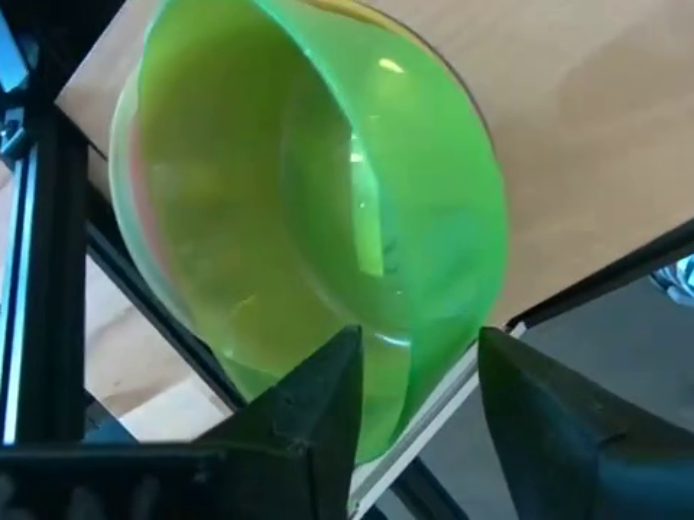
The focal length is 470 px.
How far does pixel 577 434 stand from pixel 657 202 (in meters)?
0.147

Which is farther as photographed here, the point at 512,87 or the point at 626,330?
the point at 626,330

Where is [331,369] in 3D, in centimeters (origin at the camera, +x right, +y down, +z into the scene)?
(-0.2, 1.9, 8.1)

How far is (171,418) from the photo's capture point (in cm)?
36.1

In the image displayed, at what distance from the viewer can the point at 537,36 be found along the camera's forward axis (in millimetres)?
157

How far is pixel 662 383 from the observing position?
1150mm

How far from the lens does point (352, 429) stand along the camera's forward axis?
0.088 meters

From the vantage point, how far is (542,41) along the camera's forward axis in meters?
0.157

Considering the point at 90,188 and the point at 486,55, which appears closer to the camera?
the point at 486,55

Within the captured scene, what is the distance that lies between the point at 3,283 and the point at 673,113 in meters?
0.249

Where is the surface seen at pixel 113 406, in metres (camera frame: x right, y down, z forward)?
(-0.180, 0.114, 0.372)

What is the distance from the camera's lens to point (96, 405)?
0.376 m

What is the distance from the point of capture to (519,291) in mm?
200

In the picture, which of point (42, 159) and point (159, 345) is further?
point (159, 345)

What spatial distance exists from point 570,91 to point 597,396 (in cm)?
13.1

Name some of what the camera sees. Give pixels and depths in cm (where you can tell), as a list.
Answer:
- black frame rail (29, 217): 18.9 cm
- green bowl (310, 202)

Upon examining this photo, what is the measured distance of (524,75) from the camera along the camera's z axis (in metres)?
0.163

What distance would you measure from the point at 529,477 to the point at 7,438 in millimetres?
154
